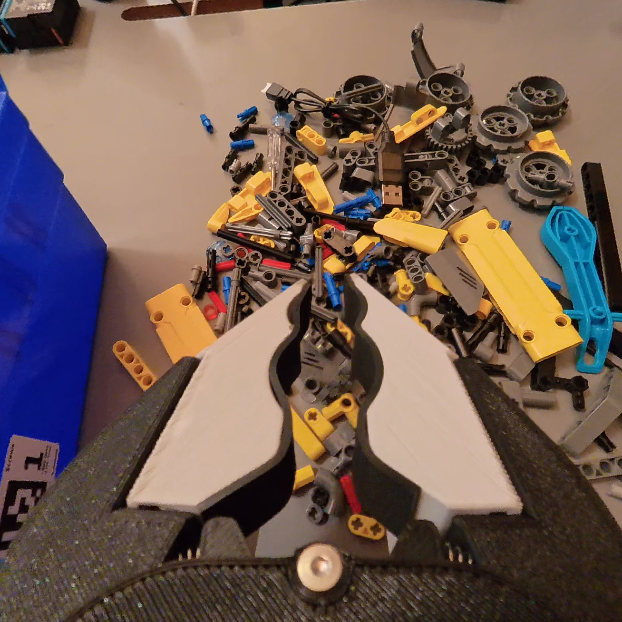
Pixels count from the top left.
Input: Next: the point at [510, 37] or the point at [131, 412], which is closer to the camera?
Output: The point at [131, 412].
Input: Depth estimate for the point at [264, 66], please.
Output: 301 mm.
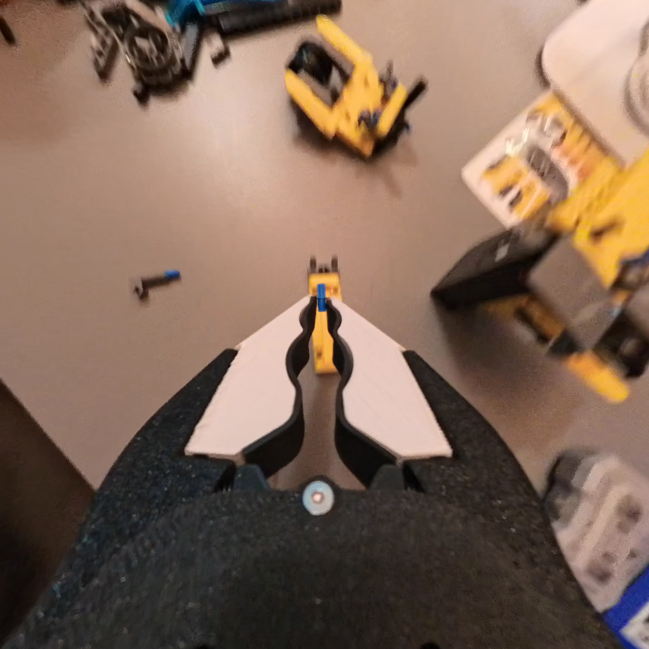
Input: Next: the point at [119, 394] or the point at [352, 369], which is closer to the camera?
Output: The point at [352, 369].
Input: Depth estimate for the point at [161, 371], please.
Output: 195 mm.
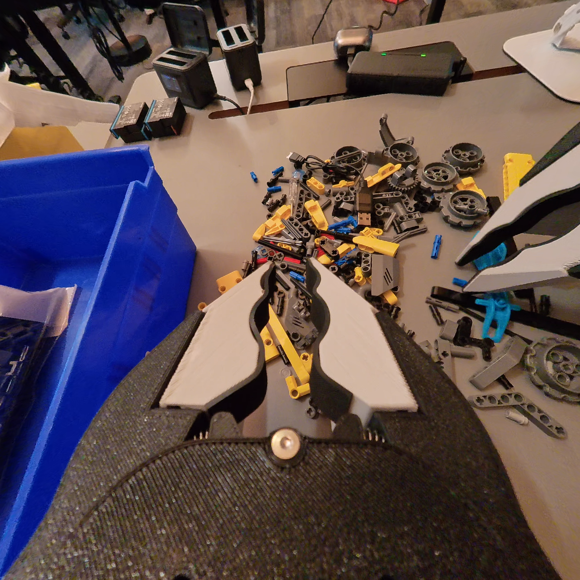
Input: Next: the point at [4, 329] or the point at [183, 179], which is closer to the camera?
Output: The point at [4, 329].
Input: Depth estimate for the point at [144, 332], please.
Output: 158 mm.
